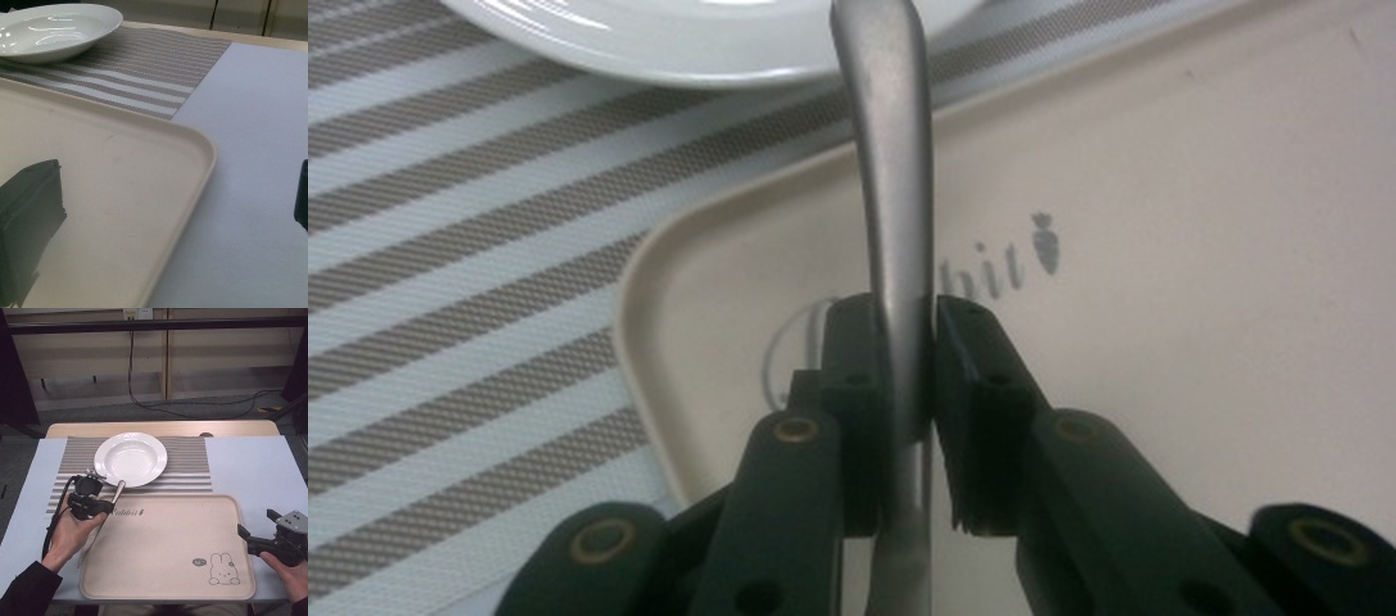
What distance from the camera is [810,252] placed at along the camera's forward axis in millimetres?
163

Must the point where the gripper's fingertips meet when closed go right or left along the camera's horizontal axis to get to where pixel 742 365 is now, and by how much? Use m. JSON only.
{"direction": "left", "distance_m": 0.039}

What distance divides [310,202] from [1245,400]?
0.28 m

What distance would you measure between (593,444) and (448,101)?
11.3 cm

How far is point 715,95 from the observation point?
0.578 feet

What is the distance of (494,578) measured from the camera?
13.5cm

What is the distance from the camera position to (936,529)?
146 millimetres

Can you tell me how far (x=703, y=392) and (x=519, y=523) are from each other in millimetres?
55

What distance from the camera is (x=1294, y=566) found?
53 millimetres

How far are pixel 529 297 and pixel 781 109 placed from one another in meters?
0.09

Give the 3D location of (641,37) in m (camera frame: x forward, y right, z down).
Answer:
(0.148, -0.056, -0.073)

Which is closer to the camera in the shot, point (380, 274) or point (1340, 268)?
point (380, 274)

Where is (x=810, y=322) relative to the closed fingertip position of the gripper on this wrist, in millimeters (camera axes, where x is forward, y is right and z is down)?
(45, -22, -4)

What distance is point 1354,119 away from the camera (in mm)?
203

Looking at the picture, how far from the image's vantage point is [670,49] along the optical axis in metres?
0.14

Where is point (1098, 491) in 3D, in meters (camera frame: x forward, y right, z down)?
(0.060, 0.027, 0.020)

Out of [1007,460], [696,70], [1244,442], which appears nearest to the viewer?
[1007,460]

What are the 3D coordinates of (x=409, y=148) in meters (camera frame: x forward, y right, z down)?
(0.160, -0.128, -0.047)

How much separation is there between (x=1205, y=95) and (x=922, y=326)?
0.17 m

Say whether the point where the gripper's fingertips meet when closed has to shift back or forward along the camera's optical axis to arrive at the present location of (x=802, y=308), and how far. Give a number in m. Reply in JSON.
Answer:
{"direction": "forward", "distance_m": 0.045}

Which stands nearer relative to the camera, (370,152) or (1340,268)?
(370,152)

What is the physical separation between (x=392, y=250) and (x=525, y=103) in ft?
0.18

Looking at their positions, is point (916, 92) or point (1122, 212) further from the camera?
point (1122, 212)

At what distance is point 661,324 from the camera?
0.495 feet

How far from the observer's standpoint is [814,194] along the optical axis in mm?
166

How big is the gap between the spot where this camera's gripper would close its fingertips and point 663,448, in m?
0.06

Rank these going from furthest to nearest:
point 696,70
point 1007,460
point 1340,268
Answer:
point 1340,268, point 696,70, point 1007,460
